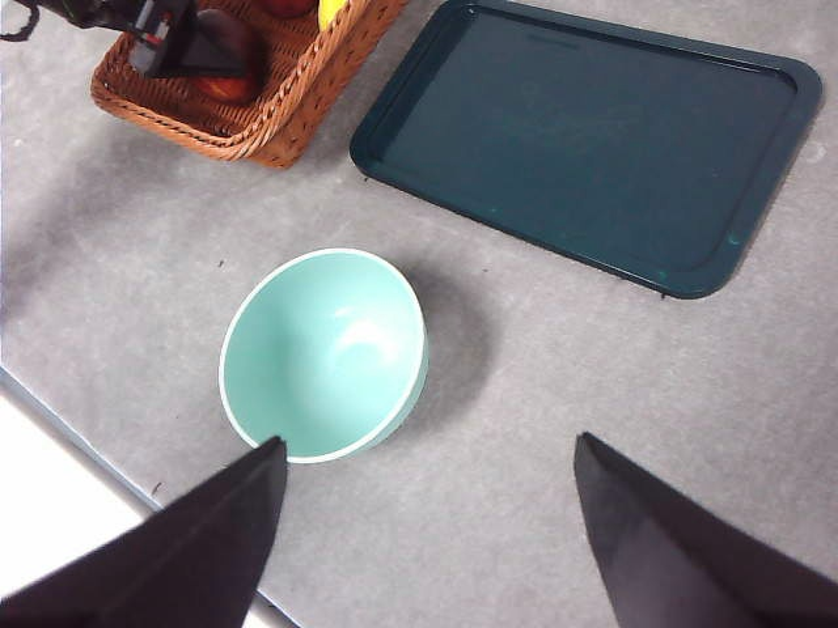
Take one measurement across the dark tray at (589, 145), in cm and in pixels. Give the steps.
Physical span: about 26.9 cm
Edges: (409, 52), (775, 195)
Apparent span = sqrt((775 - 409)^2 + (195 - 52)^2) = 393 px
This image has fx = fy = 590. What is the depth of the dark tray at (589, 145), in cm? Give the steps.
Distance from the camera = focal length * physical span / apparent span = 590 * 26.9 / 393 = 40.4 cm
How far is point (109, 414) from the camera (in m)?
0.411
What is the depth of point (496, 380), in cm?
33.8
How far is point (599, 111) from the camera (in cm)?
37.8
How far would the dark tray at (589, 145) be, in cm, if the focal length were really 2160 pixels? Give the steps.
Distance from the camera = focal length * physical span / apparent span = 2160 * 26.9 / 393 = 147.8 cm
